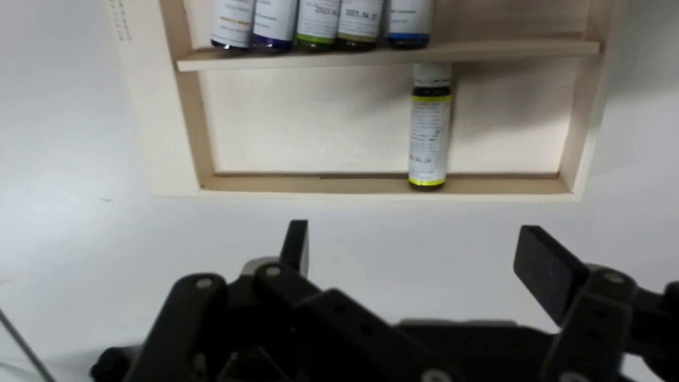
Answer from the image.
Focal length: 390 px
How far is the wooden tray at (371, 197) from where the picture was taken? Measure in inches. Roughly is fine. 10in.
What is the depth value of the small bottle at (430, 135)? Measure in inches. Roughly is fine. 10in.
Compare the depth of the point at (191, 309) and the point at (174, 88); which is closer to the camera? The point at (191, 309).
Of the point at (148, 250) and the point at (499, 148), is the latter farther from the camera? No.
